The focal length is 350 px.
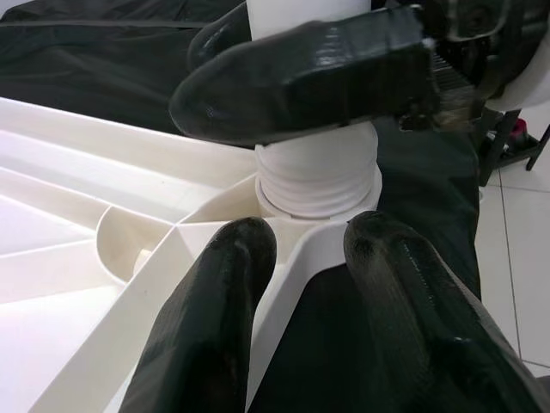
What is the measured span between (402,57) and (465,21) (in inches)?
0.55

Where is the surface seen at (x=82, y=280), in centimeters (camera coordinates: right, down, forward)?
(-8.8, 3.4, 15.2)

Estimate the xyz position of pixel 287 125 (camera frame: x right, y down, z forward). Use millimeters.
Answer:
(2, -18, 80)

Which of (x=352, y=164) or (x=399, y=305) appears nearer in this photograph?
(x=399, y=305)

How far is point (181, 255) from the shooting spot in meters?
0.147

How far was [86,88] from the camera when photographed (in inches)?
11.98

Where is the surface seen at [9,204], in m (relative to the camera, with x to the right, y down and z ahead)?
(-0.156, 0.000, 0.197)

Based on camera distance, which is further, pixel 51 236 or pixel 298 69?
pixel 51 236

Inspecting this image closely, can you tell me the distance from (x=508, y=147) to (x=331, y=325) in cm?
104.0

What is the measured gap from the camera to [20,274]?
14.9 centimetres

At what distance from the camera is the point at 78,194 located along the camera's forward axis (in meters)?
0.166

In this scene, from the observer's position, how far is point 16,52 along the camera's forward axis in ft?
1.234

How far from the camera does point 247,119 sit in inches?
3.24

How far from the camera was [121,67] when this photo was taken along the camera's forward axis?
32.8 cm

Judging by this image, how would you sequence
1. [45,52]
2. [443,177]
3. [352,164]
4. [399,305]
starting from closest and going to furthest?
[399,305] → [352,164] → [443,177] → [45,52]

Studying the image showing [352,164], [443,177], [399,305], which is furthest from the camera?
[443,177]

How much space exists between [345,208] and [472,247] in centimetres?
7.1

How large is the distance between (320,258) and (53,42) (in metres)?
0.418

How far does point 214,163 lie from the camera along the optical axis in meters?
0.184

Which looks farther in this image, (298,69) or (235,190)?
(235,190)

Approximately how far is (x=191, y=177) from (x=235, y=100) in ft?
0.405

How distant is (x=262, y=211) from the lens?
158 mm
